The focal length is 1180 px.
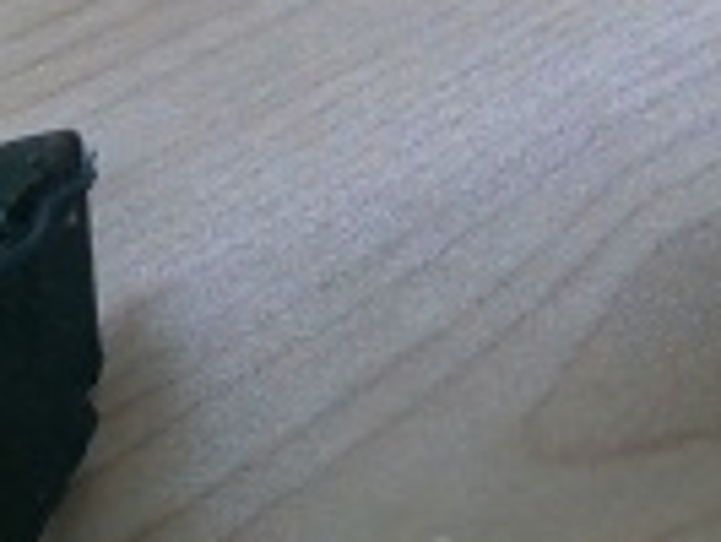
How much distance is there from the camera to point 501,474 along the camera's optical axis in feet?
0.335

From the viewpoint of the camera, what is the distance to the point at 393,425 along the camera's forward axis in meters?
0.104

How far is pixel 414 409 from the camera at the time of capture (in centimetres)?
10.4

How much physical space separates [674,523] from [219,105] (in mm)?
57

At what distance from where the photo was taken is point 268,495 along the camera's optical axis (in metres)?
0.101

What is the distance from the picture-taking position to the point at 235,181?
0.113 m

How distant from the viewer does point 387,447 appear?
4.06 inches

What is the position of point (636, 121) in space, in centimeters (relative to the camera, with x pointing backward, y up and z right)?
(-11.6, 1.5, 2.8)

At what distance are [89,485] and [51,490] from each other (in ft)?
0.044

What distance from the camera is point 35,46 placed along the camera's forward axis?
120 millimetres

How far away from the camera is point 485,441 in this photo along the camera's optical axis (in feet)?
0.339

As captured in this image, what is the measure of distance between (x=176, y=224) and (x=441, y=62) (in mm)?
32

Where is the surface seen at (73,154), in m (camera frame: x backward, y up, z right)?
(-0.088, 0.009, -0.022)

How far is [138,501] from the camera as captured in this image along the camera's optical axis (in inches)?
3.98

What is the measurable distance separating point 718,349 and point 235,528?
0.045 meters

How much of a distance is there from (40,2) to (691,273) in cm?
7.1

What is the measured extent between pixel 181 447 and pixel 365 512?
0.017 m

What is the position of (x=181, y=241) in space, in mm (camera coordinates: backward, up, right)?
(-111, 3, -17)
